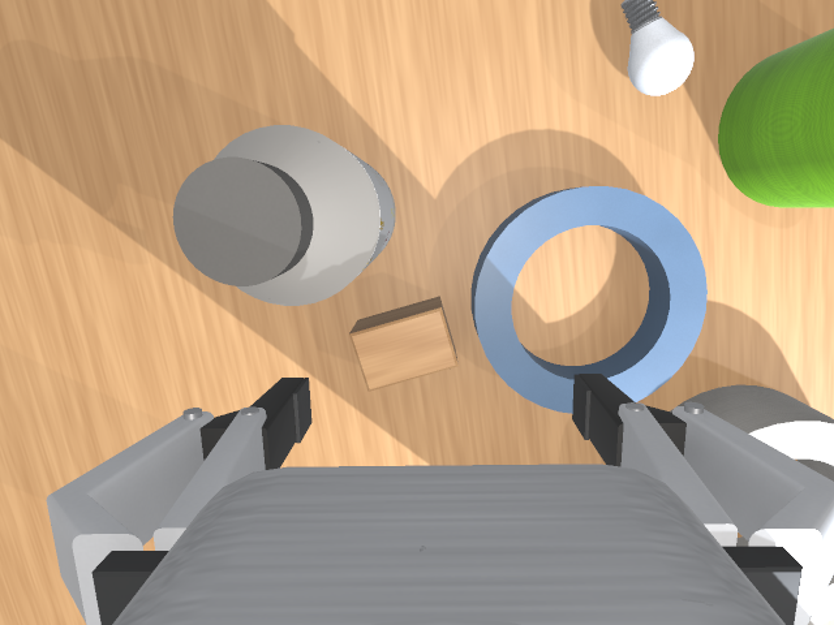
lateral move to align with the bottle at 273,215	4.0 cm left
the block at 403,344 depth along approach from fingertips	7.2 cm
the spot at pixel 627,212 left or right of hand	right
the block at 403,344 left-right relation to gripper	left
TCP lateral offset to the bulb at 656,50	9.3 cm right
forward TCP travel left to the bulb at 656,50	8.3 cm
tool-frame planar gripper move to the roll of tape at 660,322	10.8 cm right and 0.5 cm up
